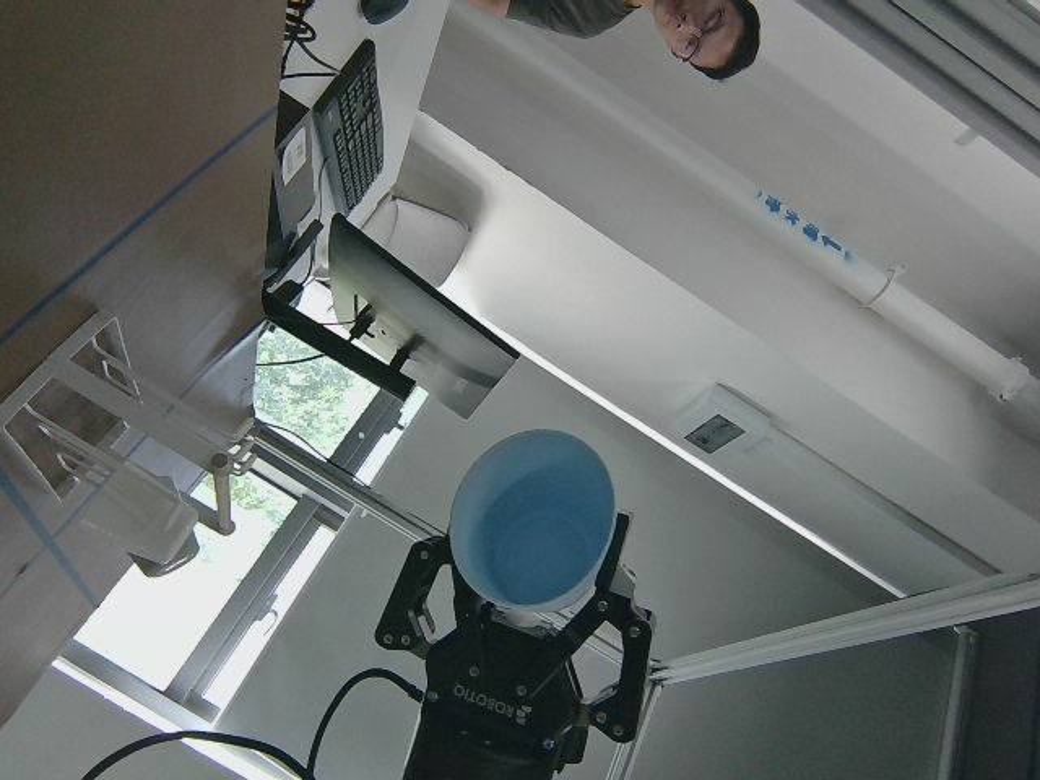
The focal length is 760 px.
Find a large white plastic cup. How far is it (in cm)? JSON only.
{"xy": [532, 511], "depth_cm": 38.0}
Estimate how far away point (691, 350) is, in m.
2.585
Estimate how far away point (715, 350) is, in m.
2.532
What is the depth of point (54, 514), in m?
0.839
